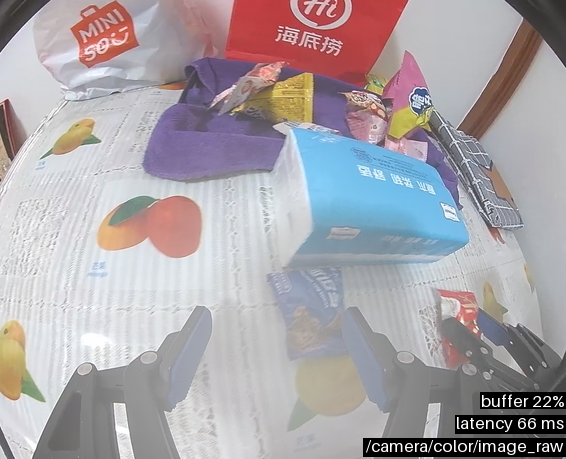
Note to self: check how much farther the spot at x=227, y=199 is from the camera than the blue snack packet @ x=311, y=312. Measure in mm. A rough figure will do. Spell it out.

Forty-eight millimetres.

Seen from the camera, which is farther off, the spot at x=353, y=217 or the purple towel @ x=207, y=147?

The purple towel @ x=207, y=147.

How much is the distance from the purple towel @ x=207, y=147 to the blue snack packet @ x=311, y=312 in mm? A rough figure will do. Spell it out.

One hundred thirty-five millimetres.

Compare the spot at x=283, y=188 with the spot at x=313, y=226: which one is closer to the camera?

The spot at x=313, y=226.

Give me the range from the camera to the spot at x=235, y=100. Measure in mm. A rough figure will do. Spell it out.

One hundred seventy-two millimetres.

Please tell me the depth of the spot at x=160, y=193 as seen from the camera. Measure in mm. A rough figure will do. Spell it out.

One hundred sixty-eight millimetres.

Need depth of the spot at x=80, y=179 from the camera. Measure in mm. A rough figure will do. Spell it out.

One hundred fifty-four millimetres.

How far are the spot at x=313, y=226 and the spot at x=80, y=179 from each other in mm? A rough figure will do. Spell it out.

Two hundred seven millimetres.

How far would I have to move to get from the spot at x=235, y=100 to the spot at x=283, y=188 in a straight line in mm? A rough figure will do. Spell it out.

Eighty-six millimetres.

